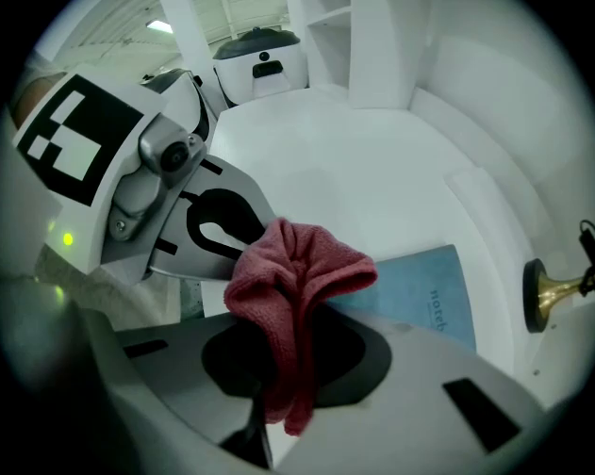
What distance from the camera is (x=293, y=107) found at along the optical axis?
31.9cm

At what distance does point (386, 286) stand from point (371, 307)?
25mm

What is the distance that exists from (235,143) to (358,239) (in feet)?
1.067

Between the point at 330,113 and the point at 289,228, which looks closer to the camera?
the point at 289,228

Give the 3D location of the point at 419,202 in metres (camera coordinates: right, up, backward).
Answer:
(0.165, 0.047, -0.153)

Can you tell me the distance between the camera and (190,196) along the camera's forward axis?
8.5 centimetres

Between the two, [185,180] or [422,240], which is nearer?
[185,180]

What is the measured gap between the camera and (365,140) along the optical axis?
216mm

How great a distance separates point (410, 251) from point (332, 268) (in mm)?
109

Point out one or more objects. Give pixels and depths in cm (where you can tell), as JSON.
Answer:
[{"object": "crumpled red cloth", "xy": [291, 278]}, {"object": "light blue notebook", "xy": [414, 288], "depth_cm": 11.2}, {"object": "white rounded machine", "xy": [259, 63]}]

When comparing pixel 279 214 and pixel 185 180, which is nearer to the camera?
pixel 185 180

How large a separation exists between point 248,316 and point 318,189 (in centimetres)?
16.5

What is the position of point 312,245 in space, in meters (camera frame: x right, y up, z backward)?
(0.011, -0.006, -0.107)

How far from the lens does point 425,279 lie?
112 mm

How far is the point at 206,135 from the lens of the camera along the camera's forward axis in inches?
32.34

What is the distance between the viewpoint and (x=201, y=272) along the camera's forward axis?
84 millimetres

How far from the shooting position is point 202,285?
0.151 m

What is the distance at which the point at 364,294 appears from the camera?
0.120 metres
